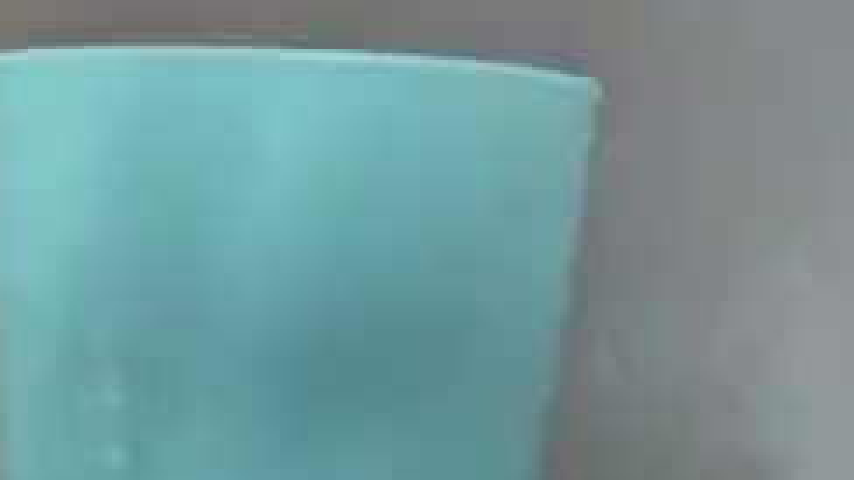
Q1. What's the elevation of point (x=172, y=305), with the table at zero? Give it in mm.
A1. Its height is 66mm.

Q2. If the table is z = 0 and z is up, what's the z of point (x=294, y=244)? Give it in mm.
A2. It's 68mm up.

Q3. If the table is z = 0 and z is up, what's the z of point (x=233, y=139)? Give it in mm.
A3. It's 70mm up.

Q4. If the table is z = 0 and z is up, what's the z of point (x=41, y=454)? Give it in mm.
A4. Its height is 55mm.

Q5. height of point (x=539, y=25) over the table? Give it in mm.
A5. It's 0mm up.

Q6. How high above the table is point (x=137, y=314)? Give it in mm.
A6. It's 65mm up.

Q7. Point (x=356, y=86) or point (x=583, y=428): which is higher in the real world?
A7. Point (x=356, y=86) is higher.

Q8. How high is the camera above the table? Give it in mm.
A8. The camera is at 198mm.

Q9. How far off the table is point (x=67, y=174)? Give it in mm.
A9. It's 65mm up.

